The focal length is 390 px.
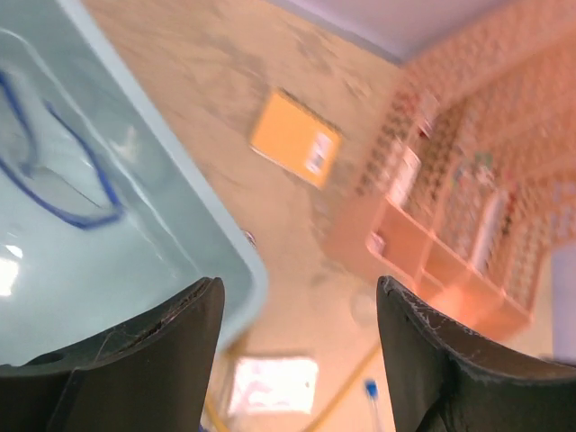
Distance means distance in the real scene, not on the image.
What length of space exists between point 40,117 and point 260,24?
259 millimetres

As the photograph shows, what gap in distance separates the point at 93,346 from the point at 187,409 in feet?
0.132

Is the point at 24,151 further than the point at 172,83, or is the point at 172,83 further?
the point at 172,83

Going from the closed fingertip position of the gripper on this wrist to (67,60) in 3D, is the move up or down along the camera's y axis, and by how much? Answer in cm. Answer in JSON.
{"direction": "up", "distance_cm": 13.3}

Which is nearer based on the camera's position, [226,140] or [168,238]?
[168,238]

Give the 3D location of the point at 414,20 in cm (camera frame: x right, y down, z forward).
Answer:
(16.9, -26.1, 50.2)

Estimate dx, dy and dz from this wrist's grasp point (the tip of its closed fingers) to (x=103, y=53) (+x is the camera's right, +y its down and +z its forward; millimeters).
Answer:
(-115, -124, 94)

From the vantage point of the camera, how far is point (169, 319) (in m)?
0.099

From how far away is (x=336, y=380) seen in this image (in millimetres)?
468

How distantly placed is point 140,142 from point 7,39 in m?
0.157

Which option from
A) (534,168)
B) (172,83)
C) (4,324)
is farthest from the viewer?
(534,168)

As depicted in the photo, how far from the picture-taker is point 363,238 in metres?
0.412

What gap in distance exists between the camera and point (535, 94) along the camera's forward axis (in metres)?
0.433

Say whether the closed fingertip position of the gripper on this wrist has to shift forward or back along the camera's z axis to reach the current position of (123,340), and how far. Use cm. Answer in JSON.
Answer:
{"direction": "back", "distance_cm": 6.3}

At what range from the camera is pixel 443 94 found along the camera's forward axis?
44.8cm

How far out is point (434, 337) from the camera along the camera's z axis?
84mm

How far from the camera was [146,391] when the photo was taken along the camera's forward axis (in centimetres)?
8.4

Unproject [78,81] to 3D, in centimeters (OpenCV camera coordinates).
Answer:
(-15.1, -9.8, 29.3)

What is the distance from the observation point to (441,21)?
494mm

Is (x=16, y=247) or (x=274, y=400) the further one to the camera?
(x=274, y=400)

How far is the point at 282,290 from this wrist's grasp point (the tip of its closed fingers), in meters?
0.303

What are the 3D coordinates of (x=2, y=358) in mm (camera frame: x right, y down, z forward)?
(-224, 113, 320)

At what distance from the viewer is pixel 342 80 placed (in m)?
0.520

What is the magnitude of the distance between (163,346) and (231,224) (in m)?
0.179

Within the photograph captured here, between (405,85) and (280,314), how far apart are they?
35.4 cm

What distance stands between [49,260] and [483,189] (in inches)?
20.65

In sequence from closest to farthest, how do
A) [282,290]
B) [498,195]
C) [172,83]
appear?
[172,83]
[282,290]
[498,195]
